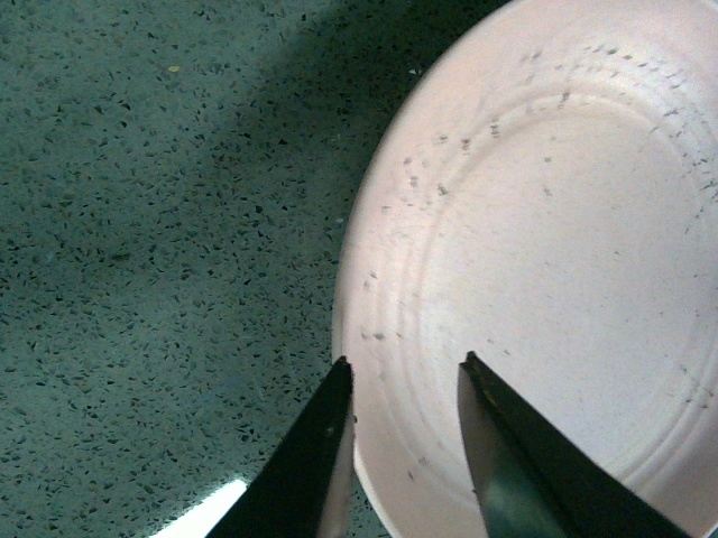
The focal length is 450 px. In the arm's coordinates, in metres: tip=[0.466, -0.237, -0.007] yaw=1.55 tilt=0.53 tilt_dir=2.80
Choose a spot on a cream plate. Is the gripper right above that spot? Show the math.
Cream plate: at (534, 224)
Where the gripper would land: (344, 326)
Error right in the picture ≈ 0.072 m
Error up in the picture ≈ 0.042 m
Picture right, in the arm's axes = (cos(yaw), sin(yaw)) = (cos(1.55), sin(1.55)) = (0.021, 1.000)
Picture up, in the arm's axes = (-sin(yaw), cos(yaw)) = (-1.000, 0.021)
Move = error right × picture right + error up × picture up = 0.072 × (0.021, 1.000) + 0.042 × (-1.000, 0.021) = (-0.040, 0.073) m
Target = tip + move = (0.466, -0.237) + (-0.040, 0.073) = (0.426, -0.164) m
Length of the move = √((-0.040)² + 0.073²) = 0.083 m
Lined up (within 0.02 m)? 0.083 ≥ 0.02, so no
